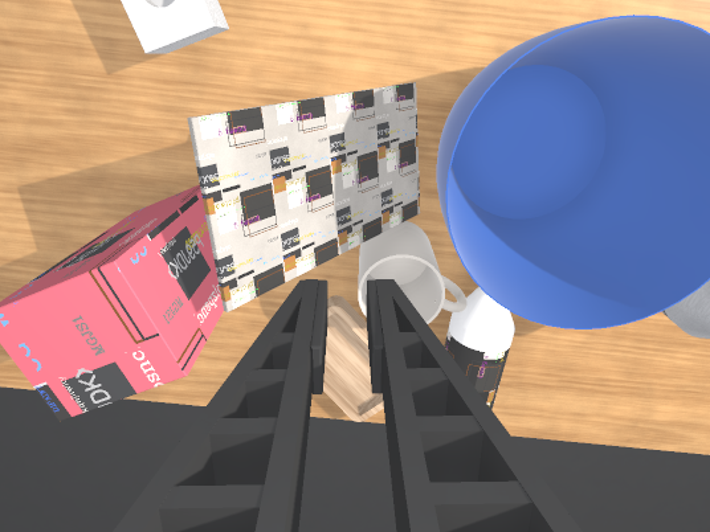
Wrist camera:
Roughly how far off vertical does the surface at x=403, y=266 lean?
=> 90 deg.
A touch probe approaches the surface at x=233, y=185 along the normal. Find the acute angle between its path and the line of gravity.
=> 52 deg.
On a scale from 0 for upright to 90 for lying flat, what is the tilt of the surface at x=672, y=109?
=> 10 deg.
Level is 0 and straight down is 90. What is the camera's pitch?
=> 66 deg.
